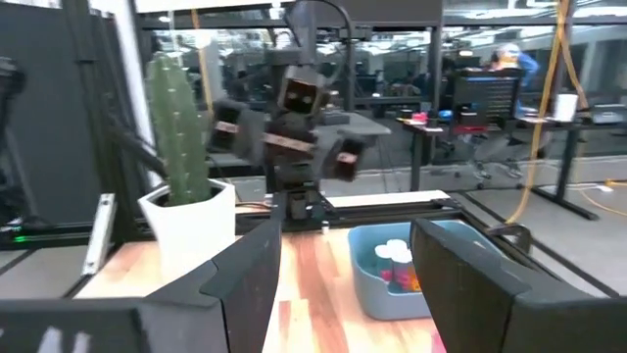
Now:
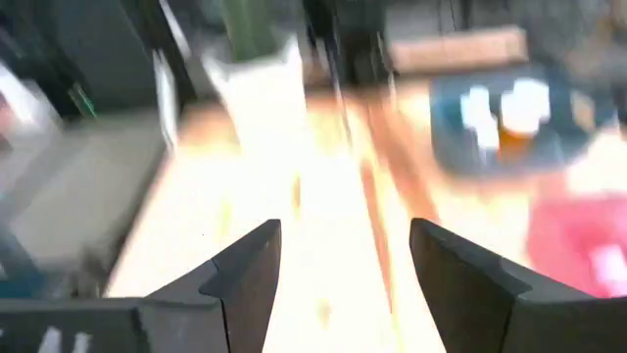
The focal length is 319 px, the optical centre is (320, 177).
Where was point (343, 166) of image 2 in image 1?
hidden
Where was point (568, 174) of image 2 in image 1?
hidden
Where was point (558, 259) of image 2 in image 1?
out of view
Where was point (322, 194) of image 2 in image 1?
hidden
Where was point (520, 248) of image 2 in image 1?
out of view
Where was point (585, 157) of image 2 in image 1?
hidden
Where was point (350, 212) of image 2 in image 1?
hidden
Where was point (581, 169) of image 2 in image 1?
hidden
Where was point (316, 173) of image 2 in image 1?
hidden
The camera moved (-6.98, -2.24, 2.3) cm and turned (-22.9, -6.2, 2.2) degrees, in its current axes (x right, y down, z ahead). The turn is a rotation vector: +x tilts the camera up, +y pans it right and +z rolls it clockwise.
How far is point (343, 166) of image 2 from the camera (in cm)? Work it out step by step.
In image 1: hidden, so can't triangulate
Estimated depth ≈ 52.7 cm
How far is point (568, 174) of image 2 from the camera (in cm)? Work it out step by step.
In image 1: hidden, so can't triangulate
Estimated depth ≈ 45.7 cm
